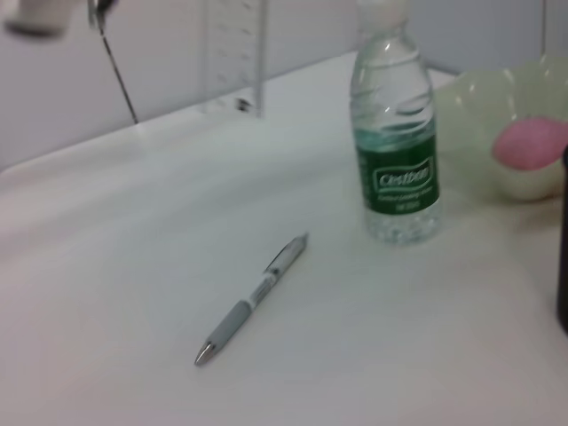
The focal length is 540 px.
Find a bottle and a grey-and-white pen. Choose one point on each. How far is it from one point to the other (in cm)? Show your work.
Bottle: at (393, 117), depth ≈ 35.9 cm
Grey-and-white pen: at (243, 310), depth ≈ 37.4 cm
Gap across the image ≈ 16.6 cm
Depth gap = 37.4 - 35.9 = 1.5 cm
Straight-line distance = √(gap across the image² + depth gap²) = √(16.6² + 1.5²) = 16.7 cm
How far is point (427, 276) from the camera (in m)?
0.376
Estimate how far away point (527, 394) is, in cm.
28.0
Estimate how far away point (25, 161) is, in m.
0.782
